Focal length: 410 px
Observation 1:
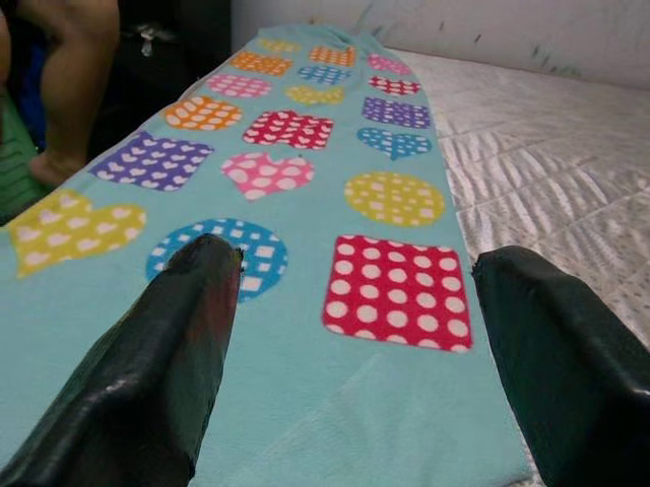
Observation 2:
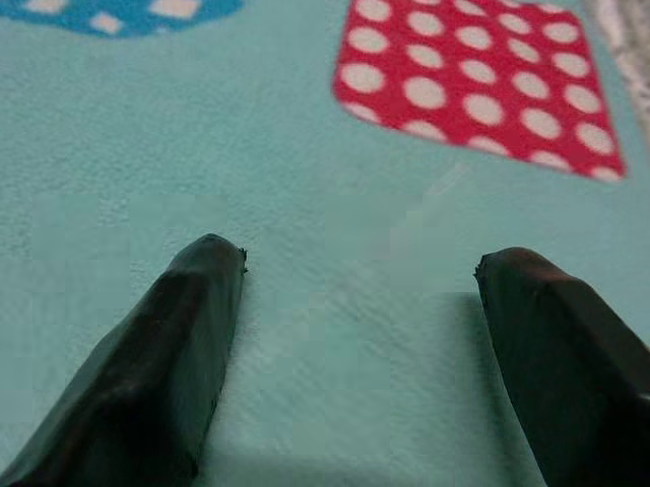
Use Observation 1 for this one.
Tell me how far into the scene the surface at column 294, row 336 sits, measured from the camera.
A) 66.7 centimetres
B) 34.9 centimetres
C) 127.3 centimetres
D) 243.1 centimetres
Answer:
B)
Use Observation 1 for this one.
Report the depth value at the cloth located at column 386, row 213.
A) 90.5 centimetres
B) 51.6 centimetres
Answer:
B)
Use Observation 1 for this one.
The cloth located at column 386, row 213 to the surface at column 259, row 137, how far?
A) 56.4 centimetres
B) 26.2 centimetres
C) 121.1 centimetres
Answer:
B)
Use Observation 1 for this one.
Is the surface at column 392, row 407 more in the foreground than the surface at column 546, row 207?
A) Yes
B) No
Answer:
A)
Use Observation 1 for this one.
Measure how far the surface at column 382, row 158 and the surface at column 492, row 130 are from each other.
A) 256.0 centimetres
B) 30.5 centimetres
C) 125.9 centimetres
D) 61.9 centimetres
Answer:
B)
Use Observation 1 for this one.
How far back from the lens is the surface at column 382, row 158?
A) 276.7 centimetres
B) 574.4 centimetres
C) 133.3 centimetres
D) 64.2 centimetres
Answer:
D)
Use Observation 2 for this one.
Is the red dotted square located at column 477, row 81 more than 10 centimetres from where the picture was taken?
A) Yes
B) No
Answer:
A)
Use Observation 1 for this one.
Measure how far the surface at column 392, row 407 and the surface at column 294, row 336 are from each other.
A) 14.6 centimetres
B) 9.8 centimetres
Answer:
B)
